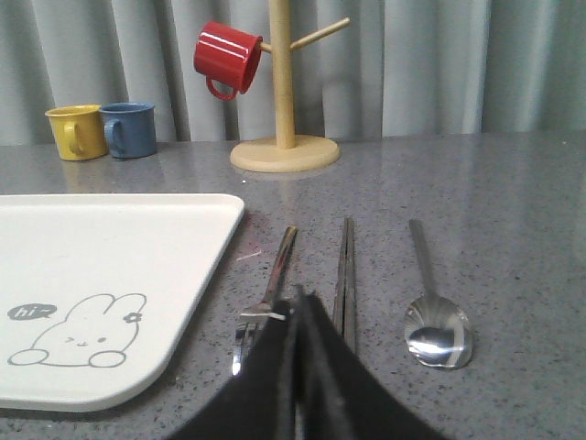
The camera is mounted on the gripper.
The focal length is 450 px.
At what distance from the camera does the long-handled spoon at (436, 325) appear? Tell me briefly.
About 25.7 centimeters.
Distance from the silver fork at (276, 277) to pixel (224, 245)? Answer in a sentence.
It's about 5.4 centimeters.
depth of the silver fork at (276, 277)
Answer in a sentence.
It's roughly 32.3 centimeters from the lens.
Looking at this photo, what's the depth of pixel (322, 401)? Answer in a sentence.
I'd estimate 7.0 centimeters.
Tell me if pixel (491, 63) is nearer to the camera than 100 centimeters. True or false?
true
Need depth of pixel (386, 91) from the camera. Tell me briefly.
66.3 centimeters from the camera.
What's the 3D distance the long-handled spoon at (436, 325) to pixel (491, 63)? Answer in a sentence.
I'd say 52.7 centimeters.
